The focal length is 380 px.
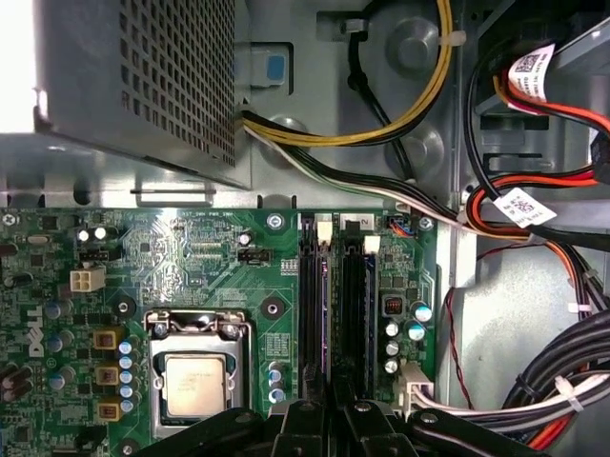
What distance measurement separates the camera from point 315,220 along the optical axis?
0.18 m

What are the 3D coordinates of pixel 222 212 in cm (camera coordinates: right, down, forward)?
(-4.0, -1.0, 18.5)

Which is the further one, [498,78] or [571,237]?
[498,78]

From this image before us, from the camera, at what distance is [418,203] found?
0.18 meters

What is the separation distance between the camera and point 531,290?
19.9cm

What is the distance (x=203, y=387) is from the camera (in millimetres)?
184

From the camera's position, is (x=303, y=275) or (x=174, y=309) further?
(x=174, y=309)

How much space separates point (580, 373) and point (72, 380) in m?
0.23

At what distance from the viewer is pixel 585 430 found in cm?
20.6

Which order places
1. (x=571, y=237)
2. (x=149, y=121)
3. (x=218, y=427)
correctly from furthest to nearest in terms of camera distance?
1. (x=571, y=237)
2. (x=218, y=427)
3. (x=149, y=121)

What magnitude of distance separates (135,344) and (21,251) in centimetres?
7.4

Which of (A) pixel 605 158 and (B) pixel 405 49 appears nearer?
(A) pixel 605 158

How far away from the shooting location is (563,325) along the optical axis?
0.670 ft

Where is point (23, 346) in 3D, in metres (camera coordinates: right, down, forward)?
(-0.143, 0.058, 0.191)

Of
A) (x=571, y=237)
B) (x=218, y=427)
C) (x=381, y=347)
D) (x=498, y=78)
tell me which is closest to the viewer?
(x=218, y=427)

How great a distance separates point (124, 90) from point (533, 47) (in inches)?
4.92

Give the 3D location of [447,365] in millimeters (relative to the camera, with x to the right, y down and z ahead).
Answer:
(74, 68, 193)

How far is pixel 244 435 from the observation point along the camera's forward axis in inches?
3.78

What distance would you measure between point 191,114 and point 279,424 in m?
0.09

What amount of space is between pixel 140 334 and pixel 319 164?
0.12 metres

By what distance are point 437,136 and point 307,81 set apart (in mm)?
71

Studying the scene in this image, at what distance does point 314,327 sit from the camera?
0.16 meters

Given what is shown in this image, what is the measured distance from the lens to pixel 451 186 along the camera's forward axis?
191mm
